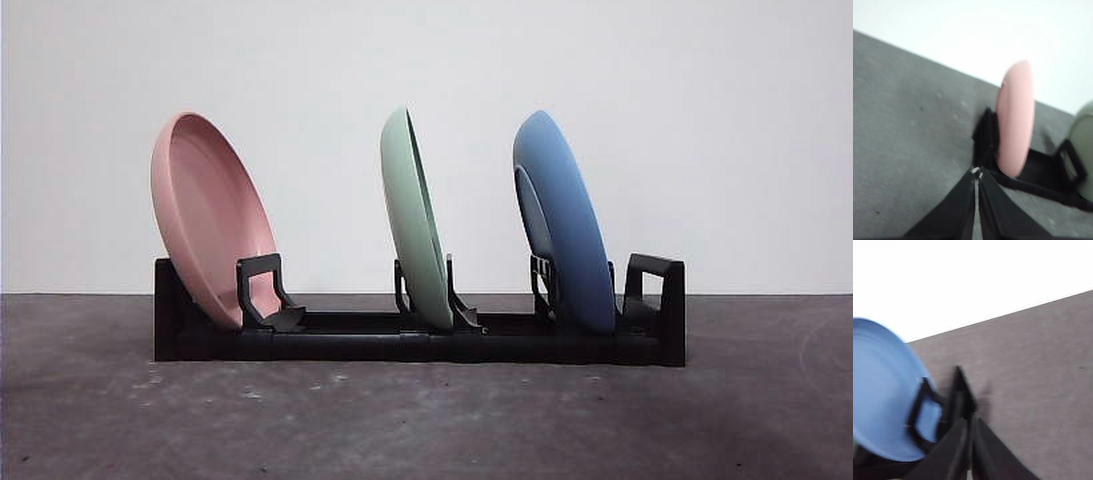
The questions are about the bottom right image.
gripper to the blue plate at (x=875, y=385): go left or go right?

left

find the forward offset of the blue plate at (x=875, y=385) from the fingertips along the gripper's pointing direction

26.5 cm

